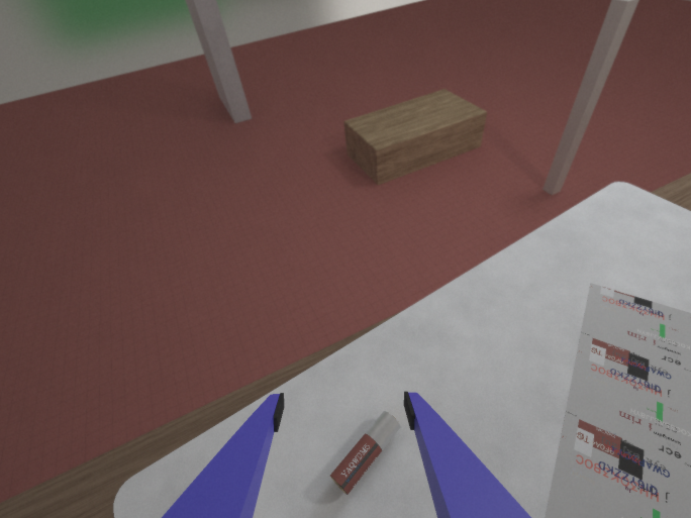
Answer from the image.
camera-to-battery at (365, 452) distance:
0.21 m
measured depth of point (135, 397):
1.22 m
estimated depth of point (402, 253):
1.55 m
point (245, 282) z distance from camera:
1.53 m
